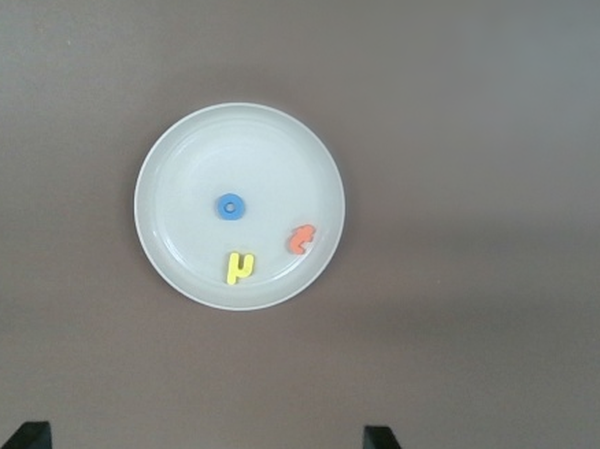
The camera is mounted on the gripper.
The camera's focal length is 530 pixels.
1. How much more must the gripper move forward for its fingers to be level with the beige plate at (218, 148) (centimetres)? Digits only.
35.6
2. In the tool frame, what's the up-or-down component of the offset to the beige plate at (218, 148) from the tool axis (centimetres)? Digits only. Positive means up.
11.1
